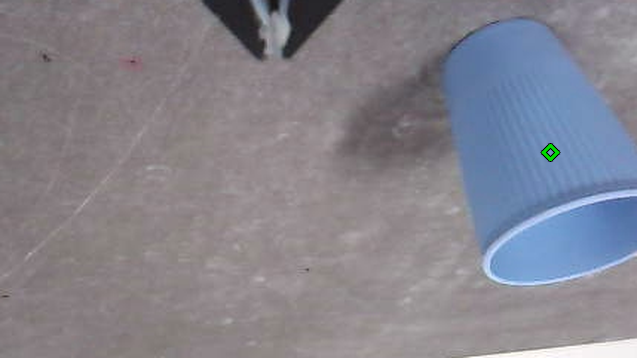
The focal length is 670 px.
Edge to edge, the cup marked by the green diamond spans 7.0 cm.
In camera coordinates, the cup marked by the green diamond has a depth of 27.0 cm.
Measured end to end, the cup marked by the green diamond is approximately 12.4 cm.
